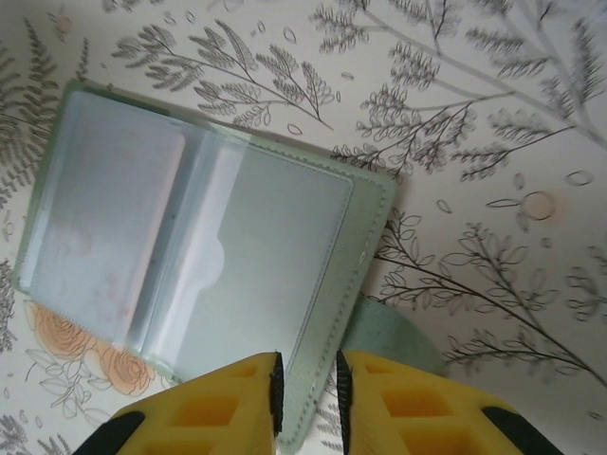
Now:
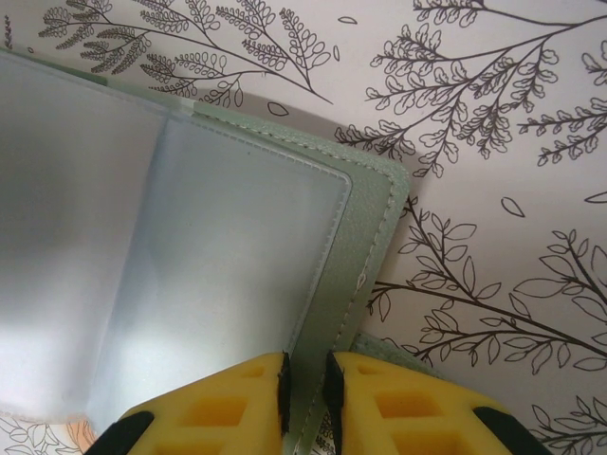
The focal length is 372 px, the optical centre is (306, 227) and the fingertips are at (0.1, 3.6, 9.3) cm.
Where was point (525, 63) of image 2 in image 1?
[456, 116]
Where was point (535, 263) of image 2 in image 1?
[455, 243]
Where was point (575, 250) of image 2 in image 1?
[479, 236]
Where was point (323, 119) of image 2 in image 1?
[326, 140]
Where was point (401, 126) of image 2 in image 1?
[378, 149]
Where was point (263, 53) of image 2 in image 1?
[287, 90]
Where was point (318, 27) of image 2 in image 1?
[327, 77]
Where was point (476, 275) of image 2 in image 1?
[419, 249]
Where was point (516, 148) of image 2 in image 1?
[448, 169]
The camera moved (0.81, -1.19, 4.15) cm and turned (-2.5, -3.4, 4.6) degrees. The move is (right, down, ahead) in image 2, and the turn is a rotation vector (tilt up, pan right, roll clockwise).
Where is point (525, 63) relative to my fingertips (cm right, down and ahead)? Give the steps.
In image 1: (456, 116)
Lens distortion: small
Without the rotation = (456, 116) rotated by (2.5, 3.4, -4.6) degrees = (474, 82)
Parallax in x = 474 - 525 = -51 px
Pixels from centre = 474 - 306 = 168 px
Depth = (focal length * move right - pixels from centre * move ahead) / parallax = (372 * 0.81 - 168 * 4.15) / (-51) = (301.32 - 697.2) / (-51) = -395.88 / (-51) = 7.8 cm
Right of the camera ≈ 4.7 cm
Down from the camera ≈ -3.5 cm
Offset = (right, down, depth) - fingertips = (4.7, -3.5, 7.8) - (0.1, 3.6, 9.3) = (4.6, -7.1, -1.5) cm
Between the fingers? no
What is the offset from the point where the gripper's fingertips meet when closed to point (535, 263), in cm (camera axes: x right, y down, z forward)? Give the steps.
In image 1: (455, 243)
Lens distortion: small
Without the rotation = (455, 243) rotated by (2.5, 3.4, -4.6) degrees = (481, 214)
Parallax in x = 481 - 535 = -54 px
Pixels from centre = 481 - 306 = 175 px
Depth = (focal length * move right - pixels from centre * move ahead) / parallax = (372 * 0.81 - 175 * 4.15) / (-54) = (301.32 - 726.25) / (-54) = -424.93 / (-54) = 7.9 cm
Right of the camera = (x - centre x) * depth / focal length = (535 - 306) * 7.9 / 372 = 4.9 cm
Down from the camera = (y - centre y) * depth / focal length = (263 - 227) * 7.9 / 372 = 0.8 cm
Offset = (right, down, depth) - fingertips = (4.9, 0.8, 7.9) - (0.1, 3.6, 9.3) = (4.8, -2.8, -1.4) cm
Between the fingers? no
